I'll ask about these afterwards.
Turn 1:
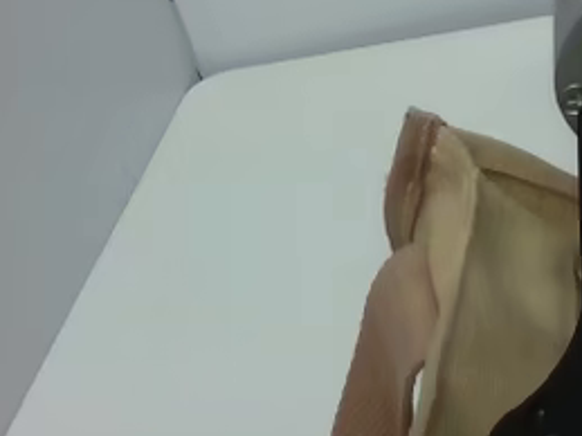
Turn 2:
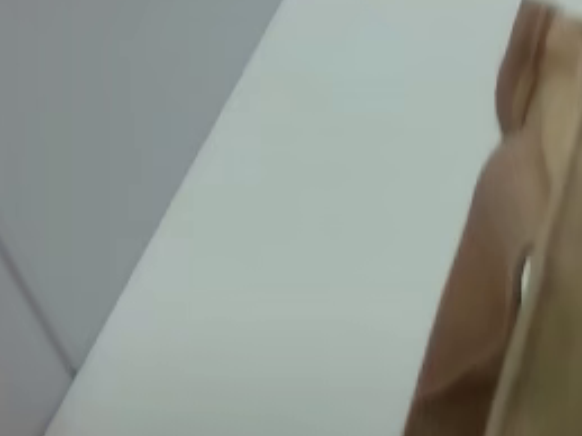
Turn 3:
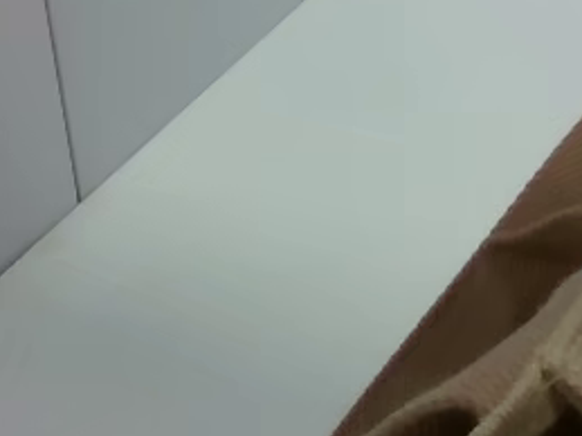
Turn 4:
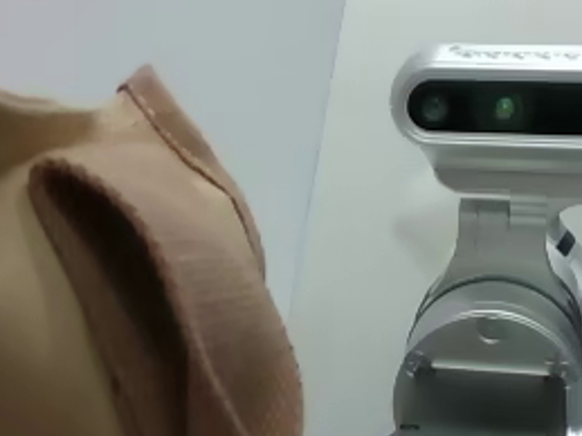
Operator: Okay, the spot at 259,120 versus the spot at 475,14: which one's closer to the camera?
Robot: The spot at 259,120
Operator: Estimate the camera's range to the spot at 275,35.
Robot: Approx. 79.7 centimetres
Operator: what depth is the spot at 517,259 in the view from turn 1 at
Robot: Approx. 33.1 centimetres
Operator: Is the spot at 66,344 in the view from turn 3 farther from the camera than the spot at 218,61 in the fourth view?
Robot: No
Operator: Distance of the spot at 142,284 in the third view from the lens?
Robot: Approx. 59.3 centimetres
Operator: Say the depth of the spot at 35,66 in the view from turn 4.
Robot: Approx. 81.2 centimetres
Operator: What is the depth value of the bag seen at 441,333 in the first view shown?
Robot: Approx. 30.6 centimetres
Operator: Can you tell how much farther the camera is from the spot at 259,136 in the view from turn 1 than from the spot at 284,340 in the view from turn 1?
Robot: Approx. 17.5 centimetres
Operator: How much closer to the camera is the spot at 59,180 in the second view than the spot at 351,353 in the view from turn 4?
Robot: 167.1 centimetres
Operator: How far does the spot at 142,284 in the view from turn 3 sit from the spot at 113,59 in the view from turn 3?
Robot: Approx. 12.3 centimetres
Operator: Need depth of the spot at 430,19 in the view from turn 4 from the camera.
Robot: Approx. 216.2 centimetres
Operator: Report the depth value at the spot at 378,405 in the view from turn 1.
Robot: Approx. 34.1 centimetres
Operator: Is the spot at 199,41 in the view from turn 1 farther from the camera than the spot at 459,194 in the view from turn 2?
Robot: Yes
